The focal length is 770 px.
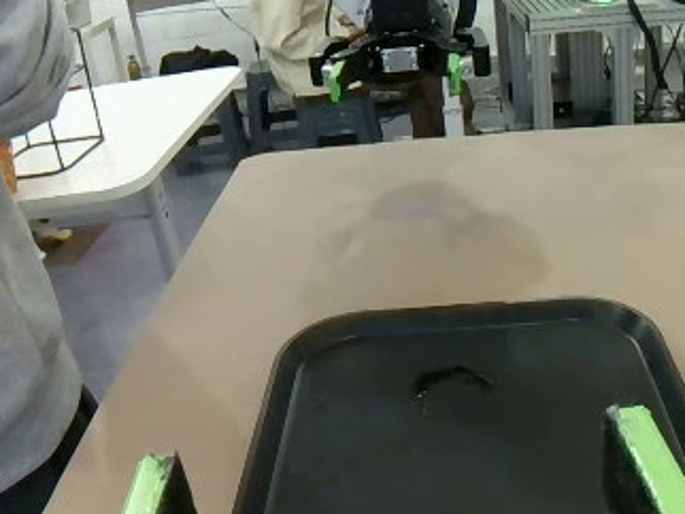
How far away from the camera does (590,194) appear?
72.3 cm

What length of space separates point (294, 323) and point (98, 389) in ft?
5.059

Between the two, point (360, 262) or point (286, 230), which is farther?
point (286, 230)

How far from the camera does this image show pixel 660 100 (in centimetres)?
239.2

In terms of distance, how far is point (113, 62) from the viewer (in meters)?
3.354

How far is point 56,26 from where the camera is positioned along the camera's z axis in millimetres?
475

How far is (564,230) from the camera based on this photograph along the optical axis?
26.34 inches

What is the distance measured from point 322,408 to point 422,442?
76mm

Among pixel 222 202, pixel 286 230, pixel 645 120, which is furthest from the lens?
pixel 645 120

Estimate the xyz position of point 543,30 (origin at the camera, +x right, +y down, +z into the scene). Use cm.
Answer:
(57.3, -64.6, 208.8)

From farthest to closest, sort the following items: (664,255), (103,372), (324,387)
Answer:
(103,372) → (664,255) → (324,387)

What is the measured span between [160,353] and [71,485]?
5.79 inches

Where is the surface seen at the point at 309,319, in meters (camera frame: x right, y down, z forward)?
(-0.026, 0.049, 0.598)

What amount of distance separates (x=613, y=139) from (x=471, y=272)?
332 mm

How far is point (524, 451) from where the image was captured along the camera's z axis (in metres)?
0.434

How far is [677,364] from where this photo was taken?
0.483m

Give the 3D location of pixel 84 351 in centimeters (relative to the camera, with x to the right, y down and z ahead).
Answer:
(-75.0, 27.9, 214.8)

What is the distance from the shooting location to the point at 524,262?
630 mm

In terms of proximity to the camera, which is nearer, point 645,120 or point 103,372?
point 103,372

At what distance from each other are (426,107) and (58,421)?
2.051 meters

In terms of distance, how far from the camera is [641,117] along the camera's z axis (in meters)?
2.467

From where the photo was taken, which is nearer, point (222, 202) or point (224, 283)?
point (224, 283)

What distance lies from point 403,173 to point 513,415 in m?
0.406
